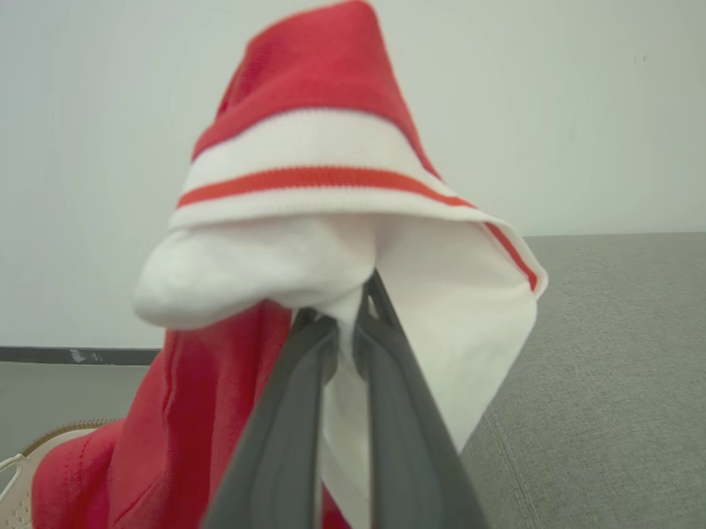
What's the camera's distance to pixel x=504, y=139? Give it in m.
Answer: 0.531 metres.
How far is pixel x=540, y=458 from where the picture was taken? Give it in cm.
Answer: I'd estimate 25.3 centimetres.
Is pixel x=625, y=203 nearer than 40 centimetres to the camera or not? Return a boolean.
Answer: False
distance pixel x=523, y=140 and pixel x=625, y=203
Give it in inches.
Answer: 7.8 inches
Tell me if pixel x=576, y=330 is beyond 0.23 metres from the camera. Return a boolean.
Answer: True
